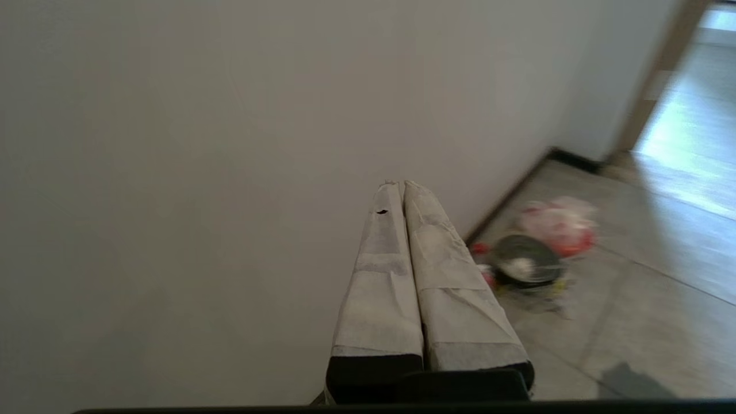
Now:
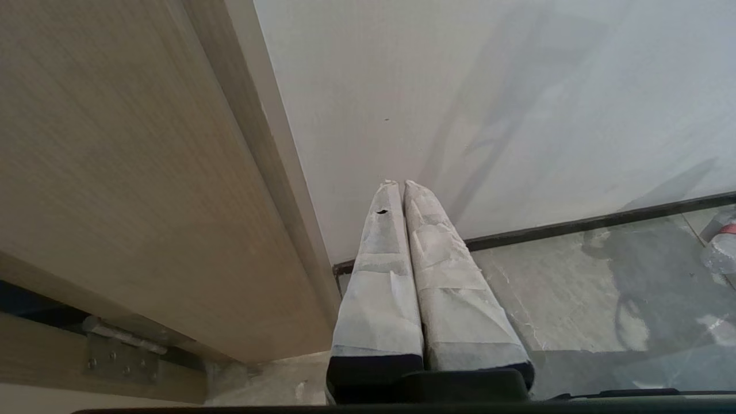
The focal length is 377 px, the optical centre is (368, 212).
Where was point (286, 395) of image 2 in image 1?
out of view
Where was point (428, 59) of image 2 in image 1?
[306, 176]
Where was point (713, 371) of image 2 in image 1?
out of view
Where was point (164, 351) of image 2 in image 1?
out of view
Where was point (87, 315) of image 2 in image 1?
out of view
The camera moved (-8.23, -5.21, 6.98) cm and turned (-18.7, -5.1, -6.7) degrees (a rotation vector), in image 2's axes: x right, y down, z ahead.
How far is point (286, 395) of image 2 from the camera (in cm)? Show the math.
Match in image 1: out of view, so can't triangulate
Depth by eye ≈ 67.2 cm
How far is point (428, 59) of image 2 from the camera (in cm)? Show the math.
Match in image 1: (306, 176)
Lens distortion: small
With the camera's turn undone = (306, 176) rotated by (18.7, 5.1, 6.7) degrees = (349, 38)
Disparity in x = 349 − 428 = -79 px
Pixels from centre = 349 − 368 = -19 px
Depth = (focal length × move right − pixels from centre × move ahead) / disparity = (377 × (-8.23) − (-19) × 6.98) / (-79) = (-3102.71 − (-132.62)) / (-79) = -2970.09 / (-79) = 37.6 cm
